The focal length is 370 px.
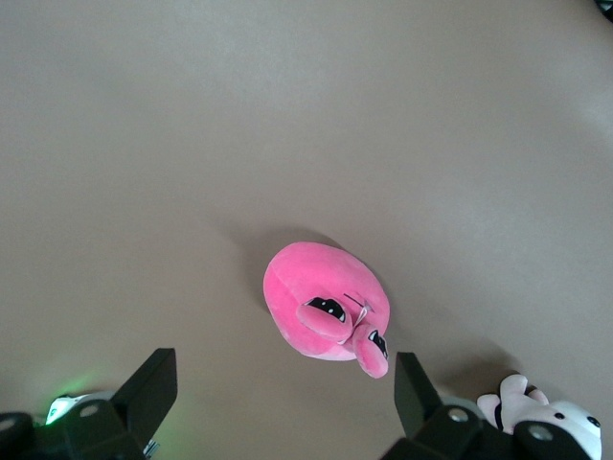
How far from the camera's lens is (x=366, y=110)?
0.511 metres

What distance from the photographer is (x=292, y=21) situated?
487mm

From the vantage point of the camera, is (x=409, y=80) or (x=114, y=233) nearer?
(x=409, y=80)

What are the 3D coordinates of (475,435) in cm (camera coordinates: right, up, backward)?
(4.4, -5.3, -9.7)

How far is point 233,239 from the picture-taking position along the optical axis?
0.564 meters

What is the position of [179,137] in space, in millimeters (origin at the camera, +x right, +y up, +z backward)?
(-186, 138, -531)

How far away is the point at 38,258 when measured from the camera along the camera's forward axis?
585 mm

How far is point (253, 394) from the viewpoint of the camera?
2.065 ft

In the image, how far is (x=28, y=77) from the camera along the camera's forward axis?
51.9cm

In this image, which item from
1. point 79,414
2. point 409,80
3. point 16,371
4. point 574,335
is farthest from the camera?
point 16,371

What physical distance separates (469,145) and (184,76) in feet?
1.338

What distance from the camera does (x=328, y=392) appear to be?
0.623 m

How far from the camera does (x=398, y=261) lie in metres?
0.562

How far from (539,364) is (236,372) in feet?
1.628

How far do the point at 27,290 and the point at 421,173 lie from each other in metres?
0.650

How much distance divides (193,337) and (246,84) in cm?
40.2

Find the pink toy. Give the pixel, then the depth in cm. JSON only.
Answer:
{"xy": [326, 310], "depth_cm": 41.0}

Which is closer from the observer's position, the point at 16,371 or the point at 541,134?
the point at 541,134
